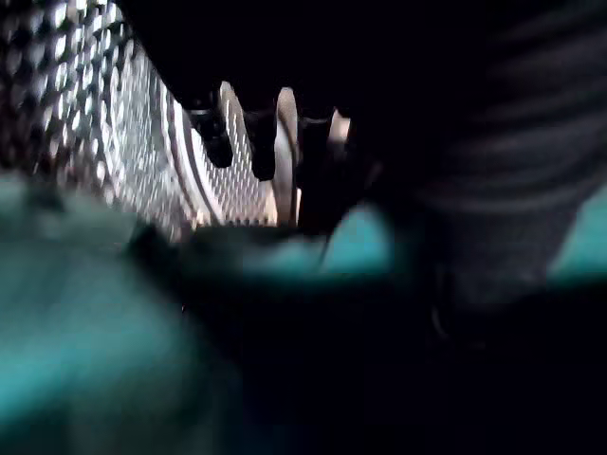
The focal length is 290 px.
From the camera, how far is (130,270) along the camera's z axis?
0.059 meters

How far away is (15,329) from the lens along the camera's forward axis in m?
0.045

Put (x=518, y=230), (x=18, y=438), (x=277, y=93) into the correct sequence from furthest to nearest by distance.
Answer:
(x=277, y=93) → (x=518, y=230) → (x=18, y=438)

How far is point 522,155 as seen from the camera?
0.048 m

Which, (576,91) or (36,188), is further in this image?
(36,188)

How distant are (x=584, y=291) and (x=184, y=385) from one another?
9.2 centimetres

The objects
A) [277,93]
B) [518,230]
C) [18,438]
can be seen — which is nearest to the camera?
[18,438]

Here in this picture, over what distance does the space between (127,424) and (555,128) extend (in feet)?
0.267

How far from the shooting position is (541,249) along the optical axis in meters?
0.060

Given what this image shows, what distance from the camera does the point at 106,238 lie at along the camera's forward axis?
6.3 cm

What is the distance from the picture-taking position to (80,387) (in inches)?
1.76

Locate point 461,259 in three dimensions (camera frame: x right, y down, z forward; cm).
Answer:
(3.4, 0.5, 6.6)

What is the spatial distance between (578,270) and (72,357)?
105 mm

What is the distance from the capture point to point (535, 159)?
0.159ft

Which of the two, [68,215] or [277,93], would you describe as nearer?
[68,215]

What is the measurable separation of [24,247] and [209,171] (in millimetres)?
402

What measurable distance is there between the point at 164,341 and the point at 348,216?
54 mm

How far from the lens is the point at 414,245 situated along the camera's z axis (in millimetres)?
73

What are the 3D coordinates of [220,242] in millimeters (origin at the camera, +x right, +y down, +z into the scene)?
(-26, 2, 81)

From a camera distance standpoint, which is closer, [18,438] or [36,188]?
[18,438]

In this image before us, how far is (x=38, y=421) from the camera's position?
0.131 feet

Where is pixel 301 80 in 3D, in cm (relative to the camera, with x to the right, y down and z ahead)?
(-0.3, -5.1, 9.3)

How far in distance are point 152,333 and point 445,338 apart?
0.069 metres
